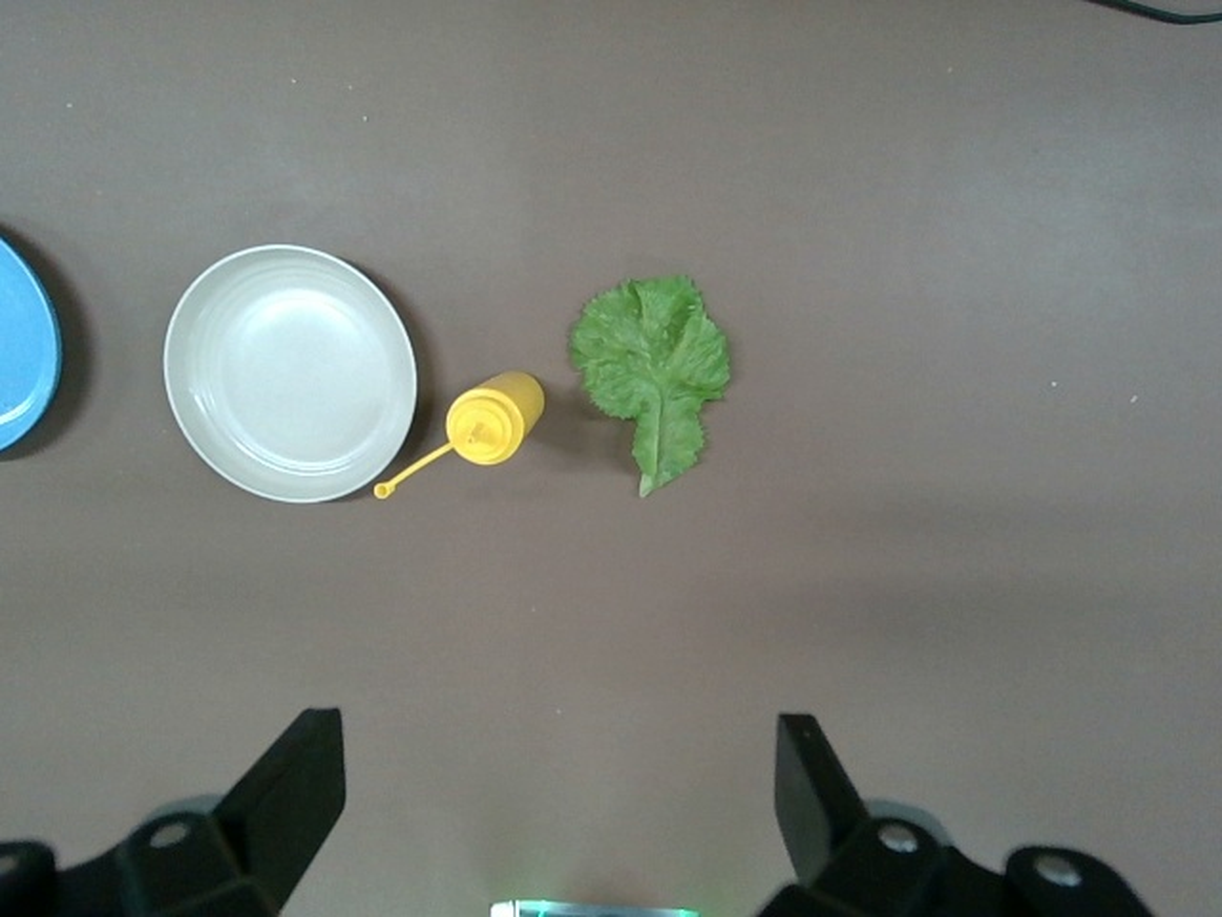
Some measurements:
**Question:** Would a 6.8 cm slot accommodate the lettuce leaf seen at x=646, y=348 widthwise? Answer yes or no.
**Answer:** No.

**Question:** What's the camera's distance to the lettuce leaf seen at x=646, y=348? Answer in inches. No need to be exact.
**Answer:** 22 in.

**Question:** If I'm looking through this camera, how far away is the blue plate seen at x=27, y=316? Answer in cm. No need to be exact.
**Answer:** 57 cm.

